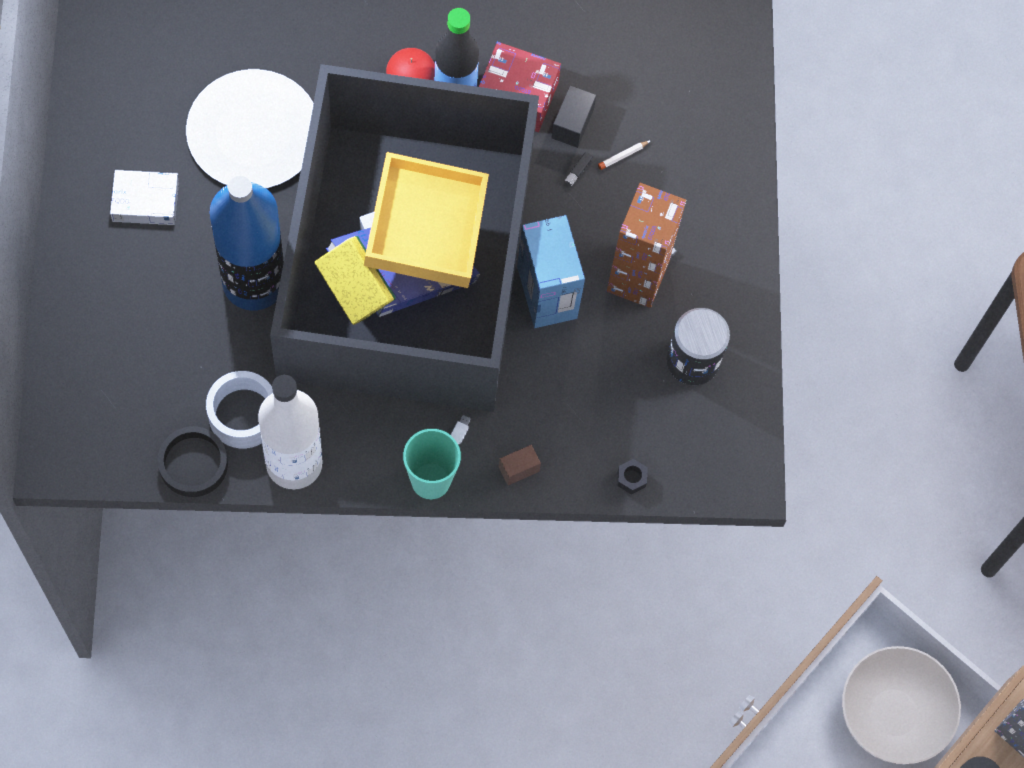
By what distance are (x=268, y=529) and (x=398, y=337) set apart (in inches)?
35.26

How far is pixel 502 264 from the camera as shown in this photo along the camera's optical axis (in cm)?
328.0

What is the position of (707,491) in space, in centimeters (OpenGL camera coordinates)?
(26.5, -14.6, -318.2)

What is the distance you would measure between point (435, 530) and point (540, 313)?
3.042 feet

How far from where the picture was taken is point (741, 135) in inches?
132.66

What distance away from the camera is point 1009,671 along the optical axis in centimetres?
400.6

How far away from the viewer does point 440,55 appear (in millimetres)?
3226

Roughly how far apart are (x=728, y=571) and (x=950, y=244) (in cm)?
75.4

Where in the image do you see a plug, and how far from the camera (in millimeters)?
[579, 168], 3327 millimeters

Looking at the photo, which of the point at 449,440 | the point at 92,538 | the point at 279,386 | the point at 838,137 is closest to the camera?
the point at 279,386

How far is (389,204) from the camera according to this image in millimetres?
3152

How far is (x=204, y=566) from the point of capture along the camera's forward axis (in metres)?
4.004

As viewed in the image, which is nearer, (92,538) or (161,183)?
(161,183)

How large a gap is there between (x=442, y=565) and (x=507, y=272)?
104.2 cm

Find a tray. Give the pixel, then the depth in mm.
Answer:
(426, 220), 3148 mm

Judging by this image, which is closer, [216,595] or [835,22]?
[216,595]

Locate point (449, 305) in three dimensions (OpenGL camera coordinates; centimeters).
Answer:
(-8.7, 10.9, -325.5)

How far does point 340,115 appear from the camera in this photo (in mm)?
3299

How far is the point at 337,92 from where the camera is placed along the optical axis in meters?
3.234
